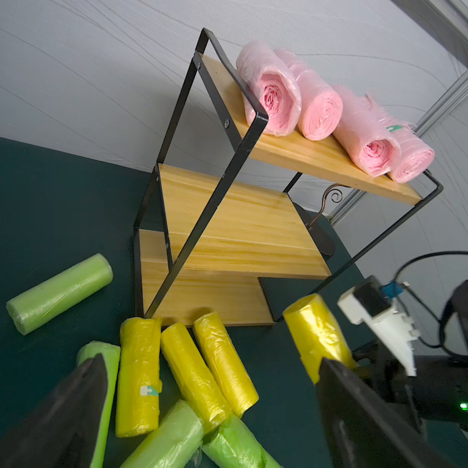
Out of the outermost yellow roll near (213, 338) and the pink roll near (265, 72), which is farther from where the gripper's fingertips are?
Answer:
The outermost yellow roll
Seen from the wrist camera, is moving the pink roll near (265, 72) toward the light green roll near (44, 301) a move to the right or to the left?
Answer:
Left
i need to know: does the pink roll near (265, 72) go farther from the camera or closer to the camera when it's moved to the light green roll near (44, 301)?
Answer:
Farther
To land on the light green roll near (44, 301), should the pink roll near (265, 72) move up or down on screen?
Answer:
Down
